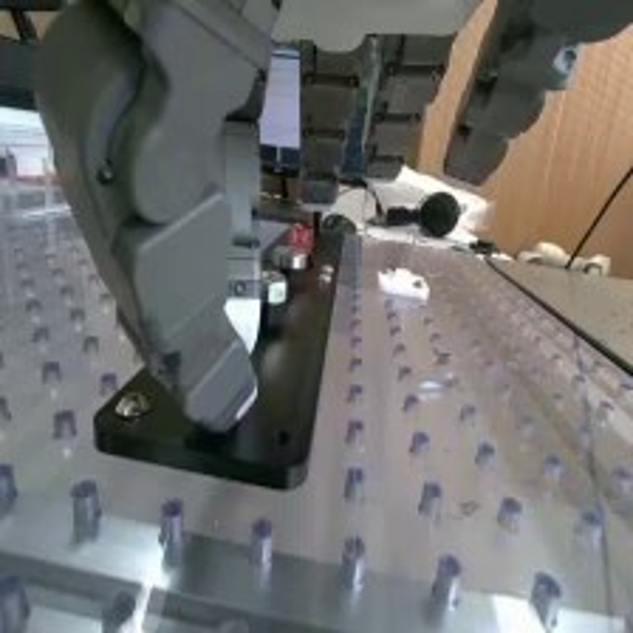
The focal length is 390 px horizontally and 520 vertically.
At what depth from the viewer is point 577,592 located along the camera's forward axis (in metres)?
0.10

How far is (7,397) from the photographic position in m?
0.14

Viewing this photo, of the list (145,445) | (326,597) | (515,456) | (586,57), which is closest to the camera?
(326,597)

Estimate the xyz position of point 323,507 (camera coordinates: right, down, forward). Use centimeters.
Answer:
(0.1, 4.2, 11.3)

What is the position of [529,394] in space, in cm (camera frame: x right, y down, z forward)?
(10.3, 2.9, 19.0)

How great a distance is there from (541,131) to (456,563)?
2.83m

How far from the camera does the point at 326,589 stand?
0.302 feet

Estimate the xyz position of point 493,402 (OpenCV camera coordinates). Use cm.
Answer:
(8.0, 3.1, 17.9)

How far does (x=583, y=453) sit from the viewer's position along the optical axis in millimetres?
153

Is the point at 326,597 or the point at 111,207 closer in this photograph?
the point at 111,207

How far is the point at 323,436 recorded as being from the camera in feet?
0.47

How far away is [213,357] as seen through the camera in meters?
0.09

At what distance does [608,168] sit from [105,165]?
10.499 ft

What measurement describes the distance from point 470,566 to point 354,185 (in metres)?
1.06

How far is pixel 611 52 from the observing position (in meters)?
2.38

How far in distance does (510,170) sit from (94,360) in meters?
2.72

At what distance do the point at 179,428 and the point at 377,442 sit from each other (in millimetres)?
69

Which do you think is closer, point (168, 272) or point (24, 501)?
point (168, 272)

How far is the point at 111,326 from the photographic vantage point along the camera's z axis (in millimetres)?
196

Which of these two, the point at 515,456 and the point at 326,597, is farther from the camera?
the point at 515,456

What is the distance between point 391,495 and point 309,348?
0.244 ft

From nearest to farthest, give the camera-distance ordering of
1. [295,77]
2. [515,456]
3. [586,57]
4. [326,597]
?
1. [326,597]
2. [515,456]
3. [295,77]
4. [586,57]

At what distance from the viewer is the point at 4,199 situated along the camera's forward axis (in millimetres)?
366
